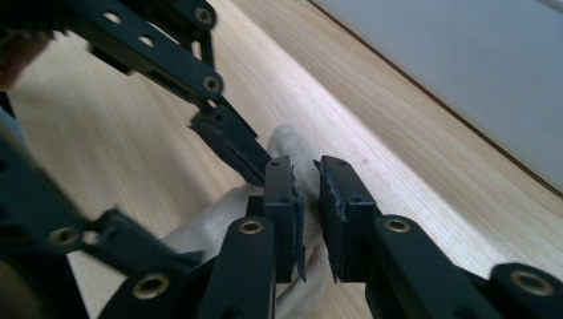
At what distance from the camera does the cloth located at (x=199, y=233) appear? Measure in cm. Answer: From the viewpoint of this photo, the cloth located at (x=199, y=233) is 11.4 cm away.
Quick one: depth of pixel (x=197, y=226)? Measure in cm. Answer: The depth of pixel (x=197, y=226) is 11.7 cm.
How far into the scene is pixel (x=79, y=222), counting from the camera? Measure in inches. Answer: The range from the camera to pixel (x=79, y=222) is 3.2 in.
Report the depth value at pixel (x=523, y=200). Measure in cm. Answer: The camera sees pixel (x=523, y=200) at a depth of 14.7 cm.
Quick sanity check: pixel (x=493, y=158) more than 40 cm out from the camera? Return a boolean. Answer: False
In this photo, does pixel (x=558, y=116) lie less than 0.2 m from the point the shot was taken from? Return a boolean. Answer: True
